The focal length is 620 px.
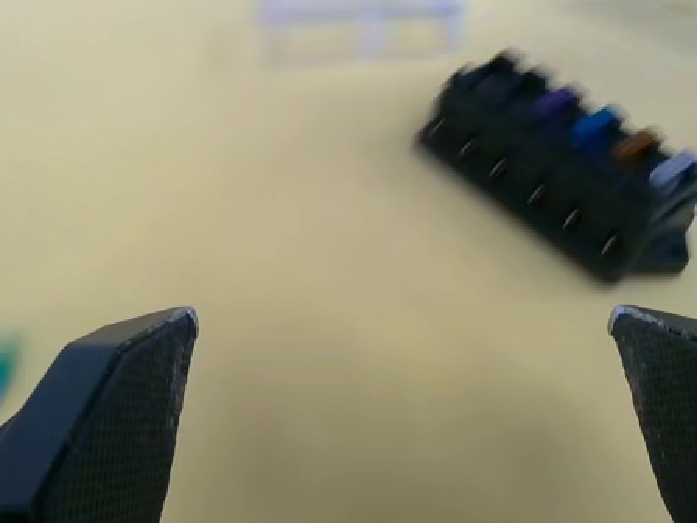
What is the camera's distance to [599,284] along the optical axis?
0.184 meters

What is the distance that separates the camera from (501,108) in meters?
0.202

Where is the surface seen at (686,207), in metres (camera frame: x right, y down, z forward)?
(0.103, -0.016, 0.186)

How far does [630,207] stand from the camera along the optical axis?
17.2cm

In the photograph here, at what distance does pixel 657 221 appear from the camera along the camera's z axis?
17.5 centimetres

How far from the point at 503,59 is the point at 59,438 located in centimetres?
19.7

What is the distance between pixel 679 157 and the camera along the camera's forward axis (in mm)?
179

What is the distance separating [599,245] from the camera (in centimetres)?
18.2

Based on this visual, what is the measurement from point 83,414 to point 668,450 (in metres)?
0.078

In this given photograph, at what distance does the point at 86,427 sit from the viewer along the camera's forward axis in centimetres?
6.3

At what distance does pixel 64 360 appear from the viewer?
72 millimetres

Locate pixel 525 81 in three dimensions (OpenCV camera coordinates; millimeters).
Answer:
(60, -61, 211)

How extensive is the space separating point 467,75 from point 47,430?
18.6cm

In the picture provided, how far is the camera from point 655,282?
18.5 centimetres

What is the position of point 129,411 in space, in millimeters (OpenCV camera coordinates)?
(-27, 18, 73)
